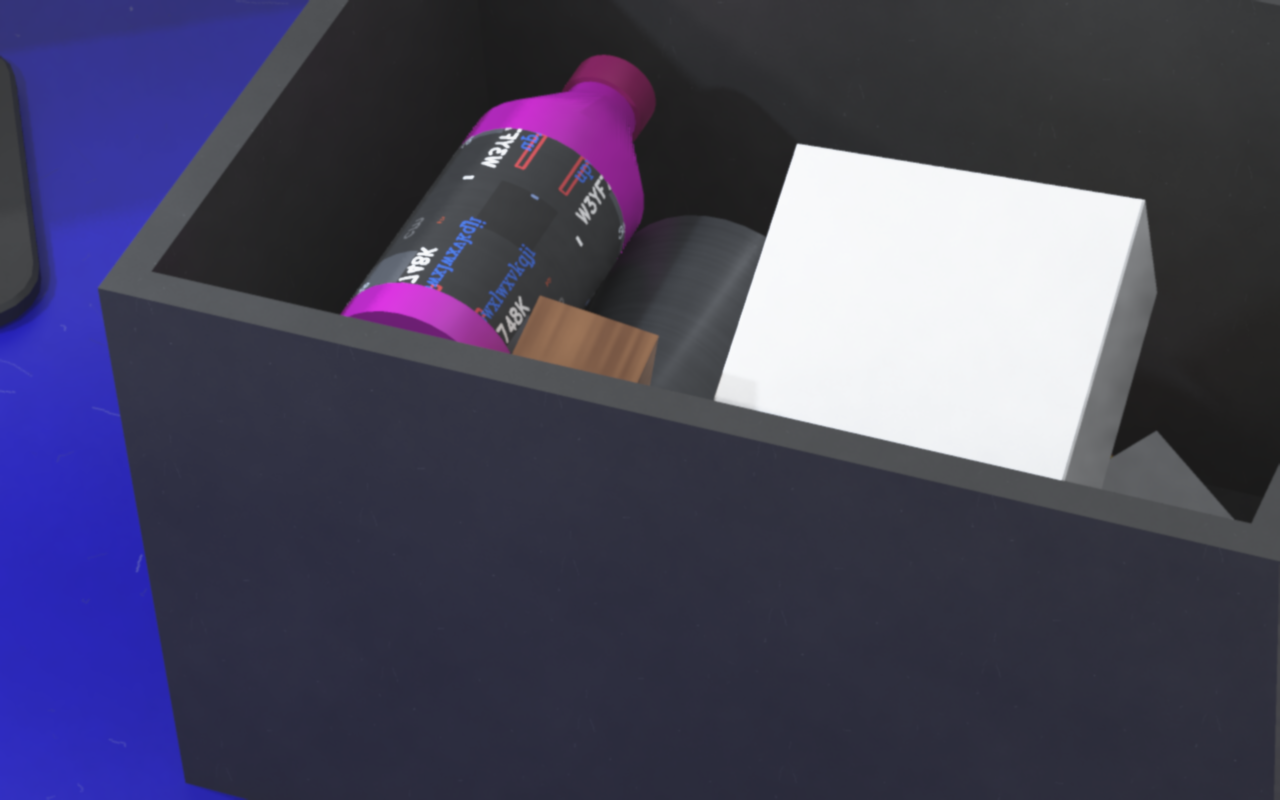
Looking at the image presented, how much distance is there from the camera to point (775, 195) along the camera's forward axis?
5.908ft

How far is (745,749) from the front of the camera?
161.1cm

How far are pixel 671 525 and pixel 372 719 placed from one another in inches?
6.52

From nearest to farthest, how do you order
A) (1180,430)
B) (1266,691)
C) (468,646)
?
(1266,691), (468,646), (1180,430)

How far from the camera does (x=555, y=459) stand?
1.558 meters

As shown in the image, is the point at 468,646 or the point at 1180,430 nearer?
the point at 468,646

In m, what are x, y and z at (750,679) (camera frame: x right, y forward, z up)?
(0.034, 1.588, -0.086)

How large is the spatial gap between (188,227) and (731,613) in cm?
21.1

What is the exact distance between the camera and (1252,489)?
1802 mm

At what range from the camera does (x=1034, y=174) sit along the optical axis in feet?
5.730

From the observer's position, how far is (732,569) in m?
1.559

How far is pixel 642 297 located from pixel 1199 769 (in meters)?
0.263

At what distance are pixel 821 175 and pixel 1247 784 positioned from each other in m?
0.255

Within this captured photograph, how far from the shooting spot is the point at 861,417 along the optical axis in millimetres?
1606

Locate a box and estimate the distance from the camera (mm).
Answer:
(948,312), 1621 mm

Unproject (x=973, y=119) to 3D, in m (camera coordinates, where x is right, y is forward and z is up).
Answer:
(0.113, 1.741, 0.095)

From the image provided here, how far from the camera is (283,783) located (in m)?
1.715

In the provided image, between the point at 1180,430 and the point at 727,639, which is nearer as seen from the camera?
the point at 727,639
